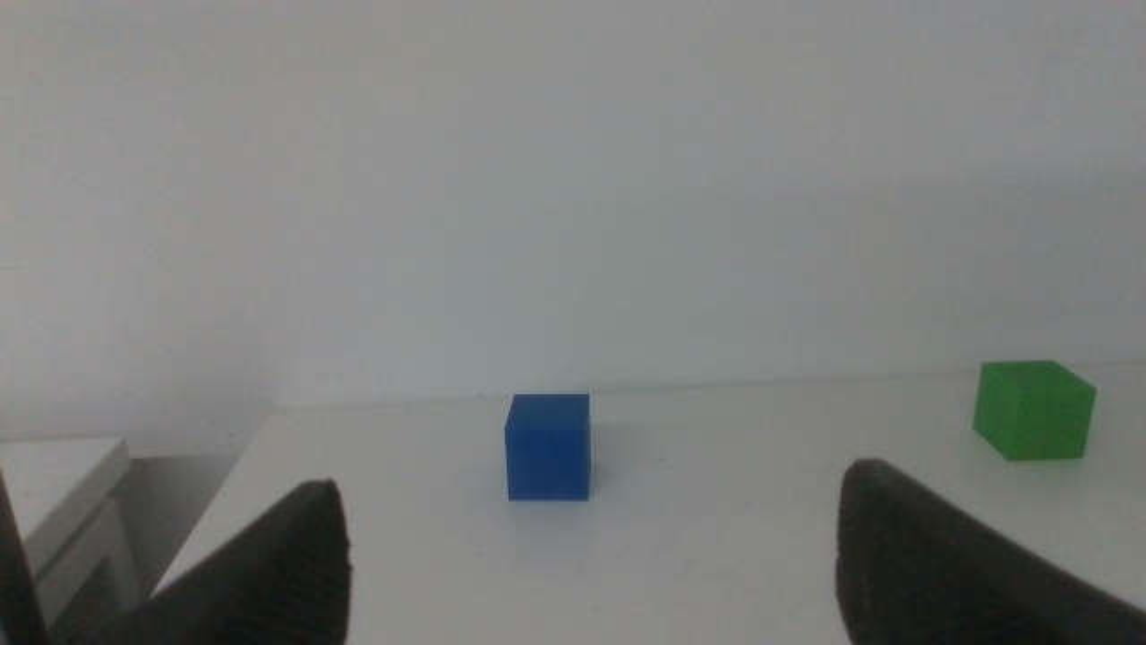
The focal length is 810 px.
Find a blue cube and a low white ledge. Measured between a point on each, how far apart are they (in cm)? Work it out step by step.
Blue cube: pixel (548, 447), depth ≈ 50.2 cm
Low white ledge: pixel (52, 493), depth ≈ 54.5 cm
Difference in the image plane ≈ 33.5 cm
Depth difference = 54.5 - 50.2 = 4.3 cm
Total distance = √(difference in the image plane² + depth difference²) = √(33.5² + 4.3²) = 33.8 cm
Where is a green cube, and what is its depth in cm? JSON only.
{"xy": [1035, 411], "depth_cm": 52.8}
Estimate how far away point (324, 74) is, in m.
0.581
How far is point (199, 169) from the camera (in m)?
0.600
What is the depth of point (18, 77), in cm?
57.4
